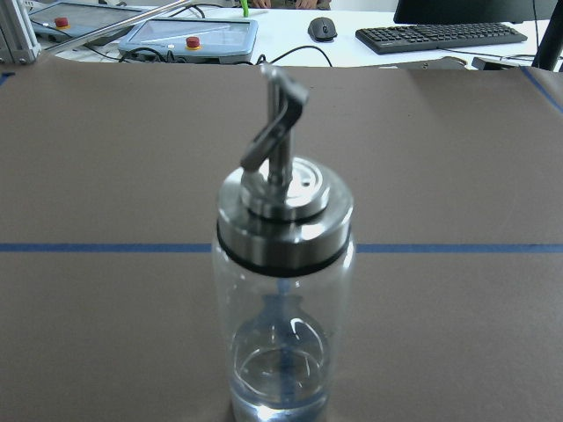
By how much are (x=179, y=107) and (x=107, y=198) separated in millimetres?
191

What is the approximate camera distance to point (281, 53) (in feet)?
3.161

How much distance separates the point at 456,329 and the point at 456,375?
38mm

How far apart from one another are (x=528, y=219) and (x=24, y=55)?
0.699 meters

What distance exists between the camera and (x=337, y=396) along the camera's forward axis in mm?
263

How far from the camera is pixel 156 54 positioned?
2.857 ft

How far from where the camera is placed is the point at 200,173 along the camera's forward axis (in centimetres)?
43.5

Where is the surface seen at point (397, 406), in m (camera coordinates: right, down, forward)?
(0.073, 0.126, 0.259)

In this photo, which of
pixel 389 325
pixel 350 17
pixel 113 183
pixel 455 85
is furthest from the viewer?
pixel 350 17

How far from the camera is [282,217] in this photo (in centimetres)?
14.9

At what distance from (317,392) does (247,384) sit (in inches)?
1.57

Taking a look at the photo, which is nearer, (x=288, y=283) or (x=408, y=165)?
(x=288, y=283)

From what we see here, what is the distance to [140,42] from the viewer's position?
90.7 cm

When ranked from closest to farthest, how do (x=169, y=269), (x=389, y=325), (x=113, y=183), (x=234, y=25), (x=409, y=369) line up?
(x=409, y=369) → (x=389, y=325) → (x=169, y=269) → (x=113, y=183) → (x=234, y=25)

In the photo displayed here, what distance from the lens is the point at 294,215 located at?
0.149m

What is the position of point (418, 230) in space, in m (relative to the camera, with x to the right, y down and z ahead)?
(0.127, 0.020, 0.381)

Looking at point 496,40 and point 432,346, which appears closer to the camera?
point 432,346

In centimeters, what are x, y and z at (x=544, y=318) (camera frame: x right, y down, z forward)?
(20.3, 8.4, 31.3)

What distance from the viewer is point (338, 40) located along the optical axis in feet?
3.423

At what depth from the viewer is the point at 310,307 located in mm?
175

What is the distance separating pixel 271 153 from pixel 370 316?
0.679 ft

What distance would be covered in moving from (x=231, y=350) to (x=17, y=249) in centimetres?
24.6

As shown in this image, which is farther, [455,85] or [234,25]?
[234,25]
